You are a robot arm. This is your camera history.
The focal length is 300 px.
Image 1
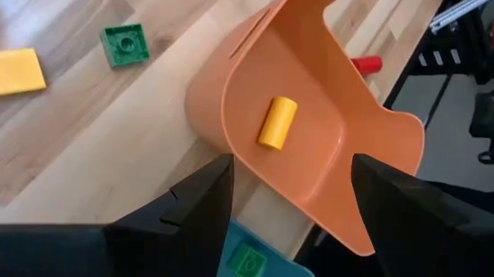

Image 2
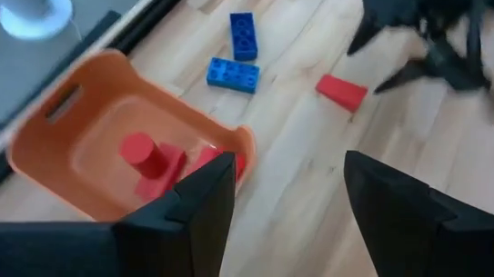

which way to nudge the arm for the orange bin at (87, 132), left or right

Left

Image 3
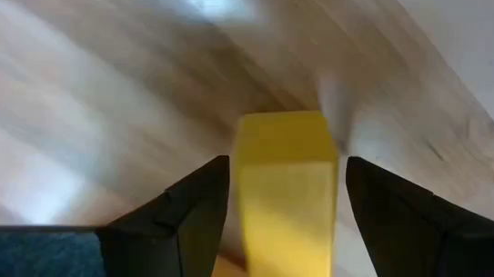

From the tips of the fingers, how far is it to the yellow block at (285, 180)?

About 2 centimeters

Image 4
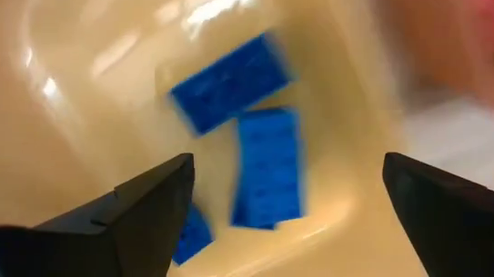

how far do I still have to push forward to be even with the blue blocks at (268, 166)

About 5 centimeters

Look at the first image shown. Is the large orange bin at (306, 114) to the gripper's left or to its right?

Right

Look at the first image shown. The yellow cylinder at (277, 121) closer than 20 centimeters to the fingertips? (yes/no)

No

